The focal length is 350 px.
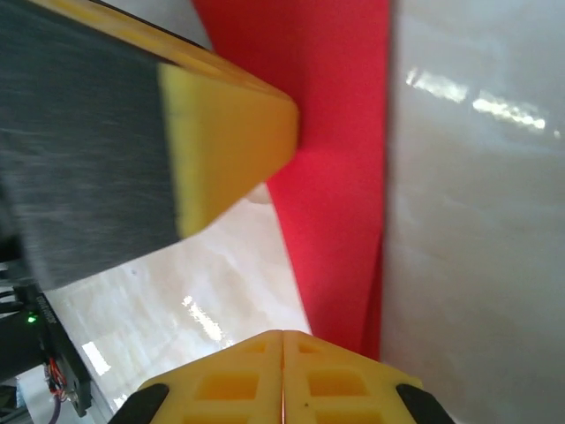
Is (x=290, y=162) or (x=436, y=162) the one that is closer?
(x=436, y=162)

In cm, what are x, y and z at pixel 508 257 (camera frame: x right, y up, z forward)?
(4.4, -0.8, 6.7)

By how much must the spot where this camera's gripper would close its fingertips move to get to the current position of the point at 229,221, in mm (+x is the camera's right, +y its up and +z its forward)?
(-20, 33, 31)

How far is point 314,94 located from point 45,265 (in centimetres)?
7.0

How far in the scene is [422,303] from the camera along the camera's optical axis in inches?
3.21

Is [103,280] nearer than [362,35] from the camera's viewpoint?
No

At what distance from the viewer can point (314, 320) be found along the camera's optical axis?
104 millimetres

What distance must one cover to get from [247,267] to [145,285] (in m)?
0.09

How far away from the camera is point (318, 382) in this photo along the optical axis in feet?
0.23

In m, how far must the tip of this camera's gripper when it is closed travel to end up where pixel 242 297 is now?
0.04

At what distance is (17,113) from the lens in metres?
0.05

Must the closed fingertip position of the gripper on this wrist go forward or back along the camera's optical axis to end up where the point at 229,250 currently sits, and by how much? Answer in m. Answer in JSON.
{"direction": "forward", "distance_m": 0.035}

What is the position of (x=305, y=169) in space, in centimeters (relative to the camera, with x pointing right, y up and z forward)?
(0.6, 1.3, 9.5)

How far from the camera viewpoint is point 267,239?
0.371 feet

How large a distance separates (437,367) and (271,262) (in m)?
0.06

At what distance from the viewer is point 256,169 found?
0.08m

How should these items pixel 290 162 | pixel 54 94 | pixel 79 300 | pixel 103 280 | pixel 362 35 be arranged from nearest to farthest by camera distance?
pixel 54 94 < pixel 362 35 < pixel 290 162 < pixel 103 280 < pixel 79 300

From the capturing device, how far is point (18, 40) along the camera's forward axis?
49 mm

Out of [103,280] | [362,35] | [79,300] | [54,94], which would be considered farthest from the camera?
[79,300]

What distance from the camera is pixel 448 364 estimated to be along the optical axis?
80mm

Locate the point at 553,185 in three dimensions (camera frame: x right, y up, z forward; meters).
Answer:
(0.047, 0.005, 0.060)

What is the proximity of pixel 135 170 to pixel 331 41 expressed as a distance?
0.05 m

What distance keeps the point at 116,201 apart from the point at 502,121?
0.07 meters

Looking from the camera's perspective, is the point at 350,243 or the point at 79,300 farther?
the point at 79,300

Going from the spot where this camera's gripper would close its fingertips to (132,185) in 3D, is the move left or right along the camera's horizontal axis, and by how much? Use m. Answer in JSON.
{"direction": "left", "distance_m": 0.028}

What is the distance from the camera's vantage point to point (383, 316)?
0.294 ft

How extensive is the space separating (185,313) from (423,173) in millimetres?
129
